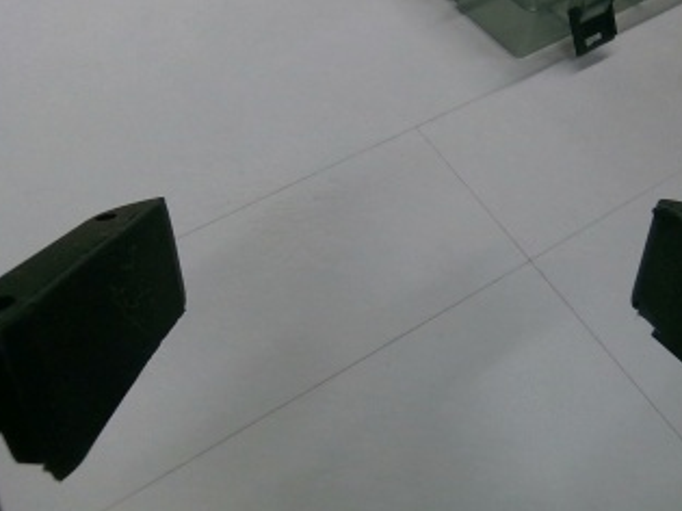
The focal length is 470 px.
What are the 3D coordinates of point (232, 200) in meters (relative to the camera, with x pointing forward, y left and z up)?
(0.230, 0.051, 0.026)

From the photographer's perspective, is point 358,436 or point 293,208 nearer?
point 358,436

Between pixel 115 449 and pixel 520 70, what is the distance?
0.875 ft

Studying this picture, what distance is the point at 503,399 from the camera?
0.174 metres

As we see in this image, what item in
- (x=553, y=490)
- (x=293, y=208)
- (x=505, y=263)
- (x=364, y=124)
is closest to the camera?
(x=553, y=490)

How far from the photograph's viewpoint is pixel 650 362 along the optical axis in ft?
0.573

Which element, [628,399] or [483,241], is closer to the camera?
[628,399]

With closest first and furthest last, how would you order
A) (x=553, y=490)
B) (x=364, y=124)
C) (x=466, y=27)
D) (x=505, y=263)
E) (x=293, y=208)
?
1. (x=553, y=490)
2. (x=505, y=263)
3. (x=293, y=208)
4. (x=364, y=124)
5. (x=466, y=27)

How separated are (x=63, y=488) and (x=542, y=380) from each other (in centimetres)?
17.9

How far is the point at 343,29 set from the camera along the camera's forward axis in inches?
11.27

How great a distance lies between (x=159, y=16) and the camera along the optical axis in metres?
0.304

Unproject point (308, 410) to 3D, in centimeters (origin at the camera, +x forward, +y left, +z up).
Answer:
(17.9, 1.2, -5.9)

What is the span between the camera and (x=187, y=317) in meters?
0.202

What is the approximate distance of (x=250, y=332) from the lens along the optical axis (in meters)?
0.196

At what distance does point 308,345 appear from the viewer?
0.628 ft

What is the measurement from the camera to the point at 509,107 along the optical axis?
245 millimetres

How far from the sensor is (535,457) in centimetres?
16.3

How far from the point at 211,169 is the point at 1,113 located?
13.0 centimetres

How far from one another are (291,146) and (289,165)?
1.3cm

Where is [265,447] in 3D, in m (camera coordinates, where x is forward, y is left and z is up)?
(0.174, 0.027, -0.070)

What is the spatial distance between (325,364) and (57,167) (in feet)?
0.572

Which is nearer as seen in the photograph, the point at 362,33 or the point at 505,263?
the point at 505,263

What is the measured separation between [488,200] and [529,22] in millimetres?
111
